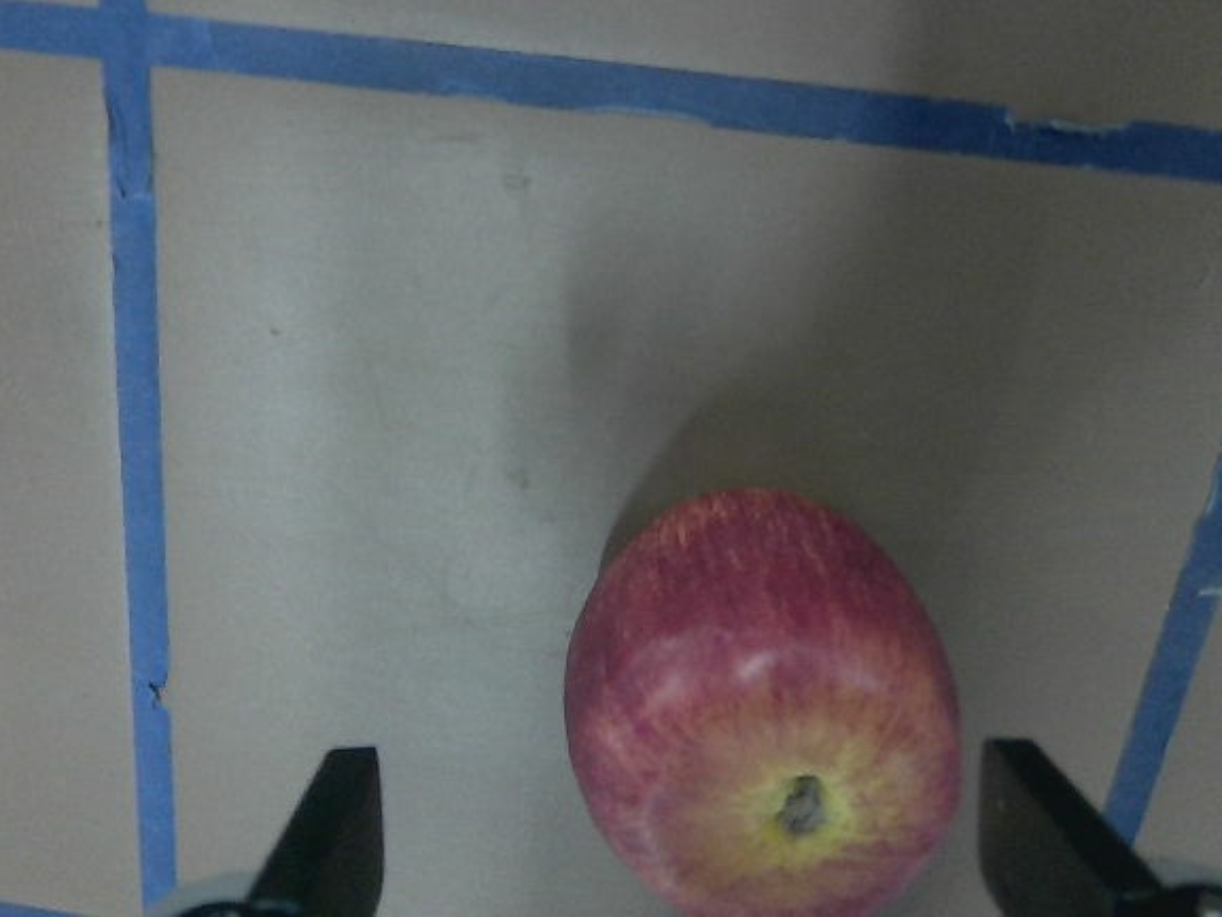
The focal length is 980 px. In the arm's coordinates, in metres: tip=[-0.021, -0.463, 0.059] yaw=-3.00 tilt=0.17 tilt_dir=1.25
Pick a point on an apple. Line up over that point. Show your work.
Apple: at (764, 716)
Going straight down, the gripper lands at: (674, 745)
Offset right in the picture: about 0.015 m
Offset up in the picture: about 0.006 m
Picture right, in the arm's axes = (cos(yaw), sin(yaw)) = (cos(-3.00), sin(-3.00)) = (-0.990, -0.141)
Picture up, in the arm's axes = (-sin(yaw), cos(yaw)) = (0.141, -0.990)
Move = offset right * picture right + offset up * picture up = 0.015 * (-0.990, -0.141) + 0.006 * (0.141, -0.990) = (-0.014, -0.008) m
Target = tip + move = (-0.021, -0.463) + (-0.014, -0.008) = (-0.035, -0.471) m
Distance to move = sqrt((-0.014)^2 + (-0.008)^2) = 0.016 m
Lined up before the move (within 0.02 m)? 0.016 < 0.02, so yes
